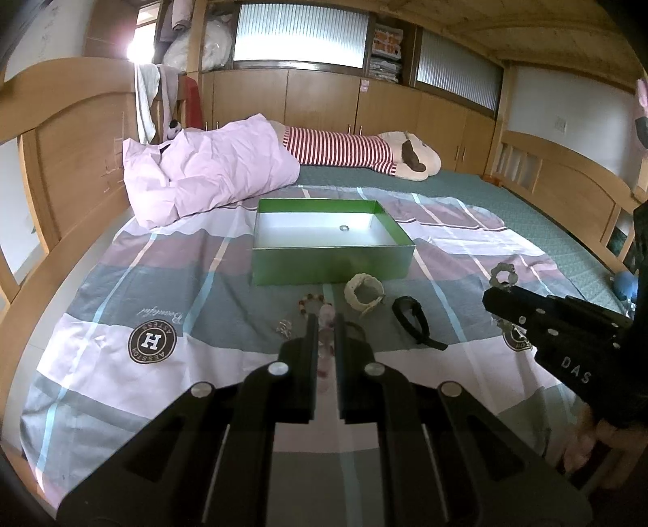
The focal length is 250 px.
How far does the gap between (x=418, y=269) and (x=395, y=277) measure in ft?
0.230

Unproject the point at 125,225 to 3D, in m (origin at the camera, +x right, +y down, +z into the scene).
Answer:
(-0.518, -0.083, 0.492)

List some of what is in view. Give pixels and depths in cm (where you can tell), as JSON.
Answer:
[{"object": "cream woven bracelet", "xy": [363, 293]}, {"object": "single silver ring", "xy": [344, 228]}, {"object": "black band", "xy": [414, 318]}, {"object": "green box", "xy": [332, 259], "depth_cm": 39.2}, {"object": "plaid bedsheet", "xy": [121, 284], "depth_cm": 34.4}]

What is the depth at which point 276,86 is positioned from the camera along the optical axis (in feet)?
3.359

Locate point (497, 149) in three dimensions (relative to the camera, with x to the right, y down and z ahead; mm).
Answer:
(1227, -761, 1324)

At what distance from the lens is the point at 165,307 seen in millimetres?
327

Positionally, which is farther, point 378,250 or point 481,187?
point 481,187

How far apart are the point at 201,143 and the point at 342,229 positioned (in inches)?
18.80

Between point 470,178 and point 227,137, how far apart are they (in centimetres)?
141.7

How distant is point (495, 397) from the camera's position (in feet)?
0.805

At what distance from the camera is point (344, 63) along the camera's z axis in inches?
41.72

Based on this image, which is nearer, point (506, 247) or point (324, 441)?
point (324, 441)

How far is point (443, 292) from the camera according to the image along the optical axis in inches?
16.76

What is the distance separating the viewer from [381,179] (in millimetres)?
981

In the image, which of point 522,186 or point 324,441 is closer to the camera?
point 324,441

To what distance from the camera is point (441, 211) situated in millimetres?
767

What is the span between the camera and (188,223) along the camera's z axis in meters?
0.534

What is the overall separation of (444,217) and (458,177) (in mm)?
750
